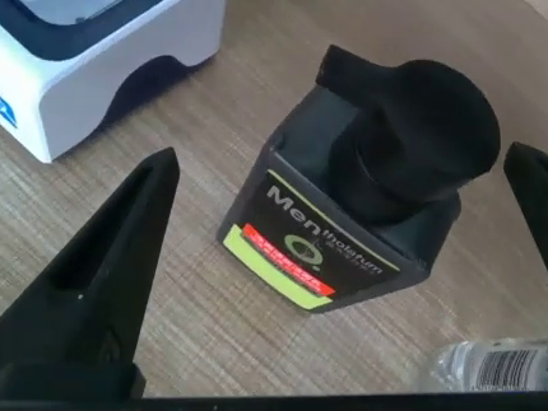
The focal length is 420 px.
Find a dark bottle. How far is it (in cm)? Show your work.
Location: (343, 214)
Edge pixels: (276, 129), (449, 230)
Size in pixels = √((449 − 276)² + (230 − 129)²) = 200 px
Actual size ≈ 6.4 cm
Depth = focal length × actual size / size in pixels = 420 × 6.4 / 200 = 13.4 cm
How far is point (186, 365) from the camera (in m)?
0.183
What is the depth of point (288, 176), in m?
0.126
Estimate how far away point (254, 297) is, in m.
0.205
